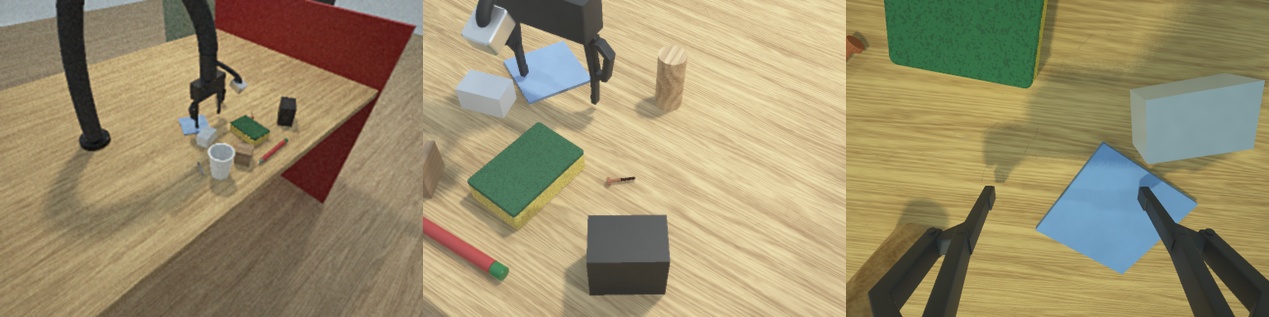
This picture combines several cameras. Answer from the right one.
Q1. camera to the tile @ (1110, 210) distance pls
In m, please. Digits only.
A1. 0.194

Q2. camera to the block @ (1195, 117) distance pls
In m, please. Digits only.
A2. 0.134

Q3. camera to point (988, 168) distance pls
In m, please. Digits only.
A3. 0.186

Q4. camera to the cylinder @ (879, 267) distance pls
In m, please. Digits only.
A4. 0.167

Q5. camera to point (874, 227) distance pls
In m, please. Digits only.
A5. 0.211

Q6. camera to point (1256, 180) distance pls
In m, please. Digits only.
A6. 0.188

